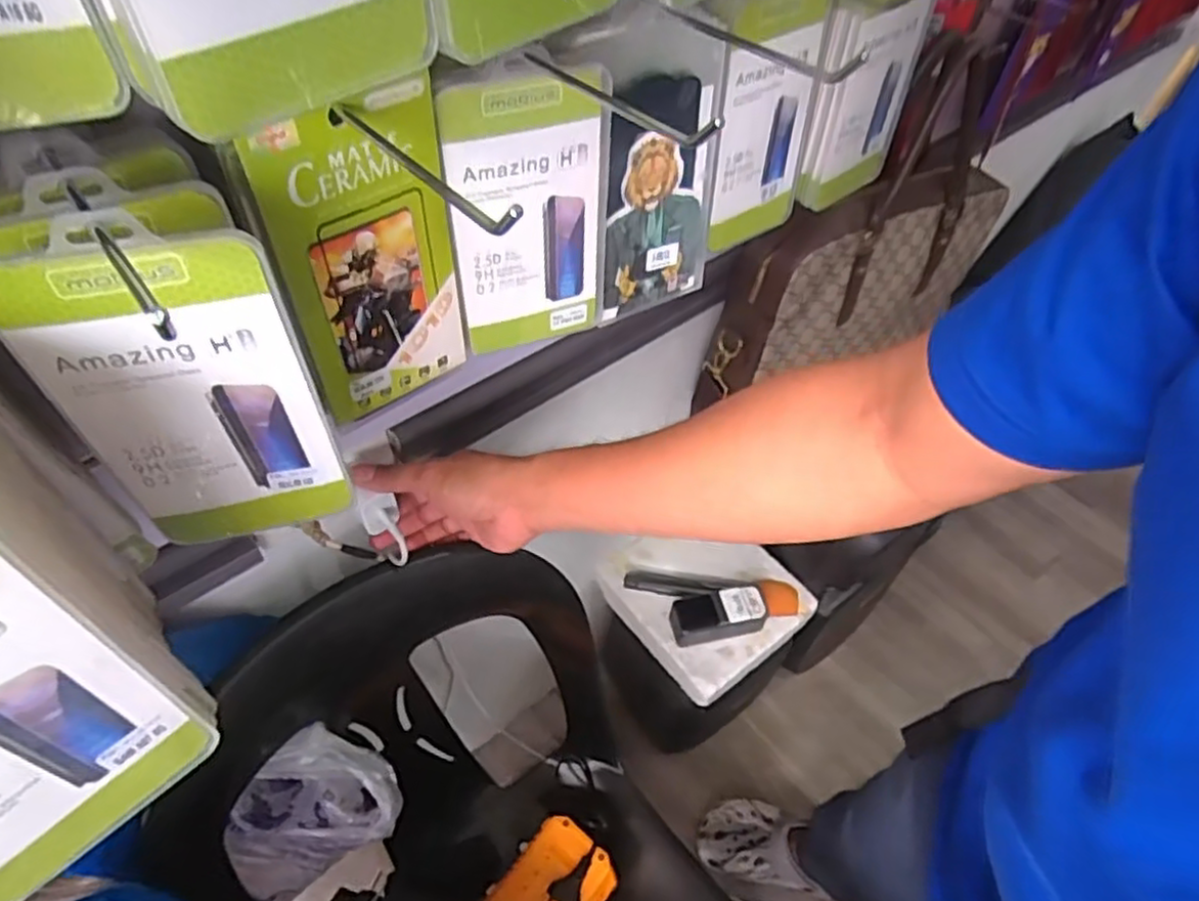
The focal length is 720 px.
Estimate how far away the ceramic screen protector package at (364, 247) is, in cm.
36.2
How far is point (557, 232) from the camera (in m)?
0.399
